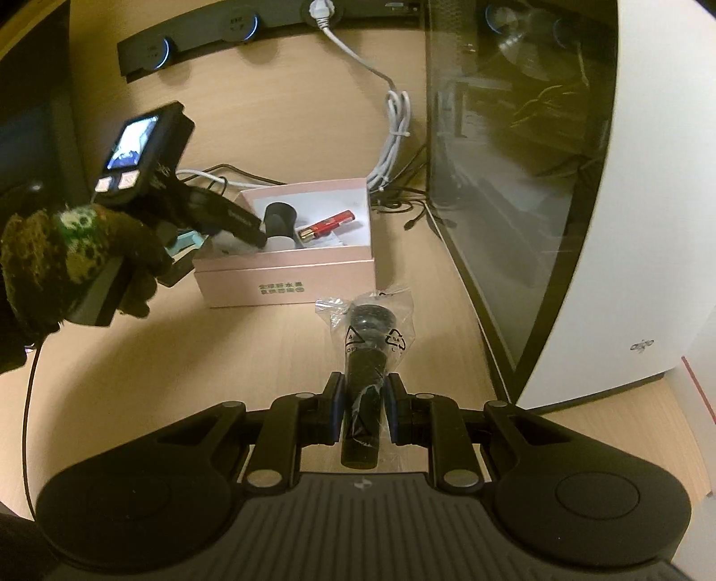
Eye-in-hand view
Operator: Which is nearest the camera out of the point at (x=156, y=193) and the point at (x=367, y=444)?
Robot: the point at (x=367, y=444)
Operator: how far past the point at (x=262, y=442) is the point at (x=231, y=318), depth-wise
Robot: about 276 millimetres
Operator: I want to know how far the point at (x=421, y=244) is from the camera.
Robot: about 438 millimetres
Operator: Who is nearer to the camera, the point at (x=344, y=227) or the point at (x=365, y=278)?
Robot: the point at (x=365, y=278)
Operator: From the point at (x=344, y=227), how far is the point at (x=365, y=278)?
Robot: about 159 millimetres
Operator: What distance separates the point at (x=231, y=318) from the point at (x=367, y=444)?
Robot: about 278 millimetres
